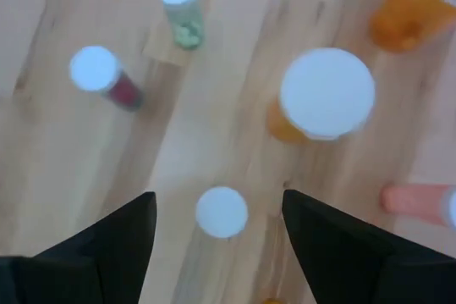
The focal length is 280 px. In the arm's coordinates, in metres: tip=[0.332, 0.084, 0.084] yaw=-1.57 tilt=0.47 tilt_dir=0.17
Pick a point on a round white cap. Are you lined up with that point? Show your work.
Round white cap: pixel (221, 207)
Going straight down, the gripper lands at: (218, 199)
Offset right in the picture: about 0.001 m
Offset up in the picture: about -0.004 m
Picture right, in the arm's axes = (cos(yaw), sin(yaw)) = (cos(-1.57), sin(-1.57)) = (0.001, -1.000)
Picture up, in the arm's axes = (-sin(yaw), cos(yaw)) = (1.000, 0.001)
Move = offset right * picture right + offset up * picture up = 0.001 * (0.001, -1.000) + (-0.004) * (1.000, 0.001) = (-0.004, -0.001) m
New position = tip + move = (0.332, 0.084) + (-0.004, -0.001) = (0.328, 0.083) m
Length of the move = sqrt((-0.004)^2 + (-0.001)^2) = 0.004 m
Lined up (within 0.02 m)? 0.004 < 0.02, so yes
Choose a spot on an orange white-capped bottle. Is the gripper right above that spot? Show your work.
Orange white-capped bottle: pixel (425, 201)
Going straight down, the gripper lands at: (218, 199)
Offset right in the picture: about 0.115 m
Offset up in the picture: about -0.003 m
Picture right, in the arm's axes = (cos(yaw), sin(yaw)) = (cos(-1.57), sin(-1.57)) = (0.001, -1.000)
Picture up, in the arm's axes = (-sin(yaw), cos(yaw)) = (1.000, 0.001)
Move = offset right * picture right + offset up * picture up = 0.115 * (0.001, -1.000) + (-0.003) * (1.000, 0.001) = (-0.003, -0.115) m
New position = tip + move = (0.332, 0.084) + (-0.003, -0.115) = (0.329, -0.031) m
Length of the move = sqrt((-0.003)^2 + (-0.115)^2) = 0.115 m
Lined up (within 0.02 m)? 0.115 >= 0.02, so no
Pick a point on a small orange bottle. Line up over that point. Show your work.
Small orange bottle: pixel (407, 20)
Going straight down, the gripper lands at: (218, 199)
Offset right in the picture: about 0.123 m
Offset up in the picture: about 0.112 m
Picture right, in the arm's axes = (cos(yaw), sin(yaw)) = (cos(-1.57), sin(-1.57)) = (0.001, -1.000)
Picture up, in the arm's axes = (-sin(yaw), cos(yaw)) = (1.000, 0.001)
Move = offset right * picture right + offset up * picture up = 0.123 * (0.001, -1.000) + 0.112 * (1.000, 0.001) = (0.112, -0.123) m
New position = tip + move = (0.332, 0.084) + (0.112, -0.123) = (0.444, -0.039) m
Length of the move = sqrt(0.112^2 + (-0.123)^2) = 0.166 m
Lined up to begin with (within 0.02 m)? 0.166 >= 0.02, so no
